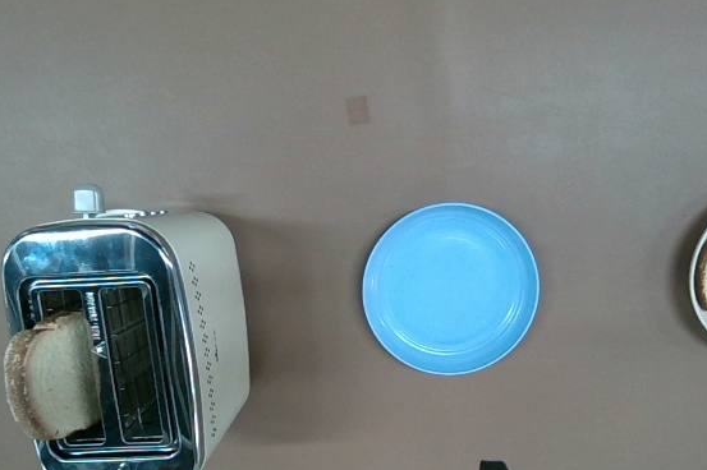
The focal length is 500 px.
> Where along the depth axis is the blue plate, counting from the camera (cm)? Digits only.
57.2
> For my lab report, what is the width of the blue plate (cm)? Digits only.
19.8
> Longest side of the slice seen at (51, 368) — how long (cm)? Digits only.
9.7
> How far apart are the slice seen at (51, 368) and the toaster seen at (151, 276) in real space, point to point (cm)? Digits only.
10.7
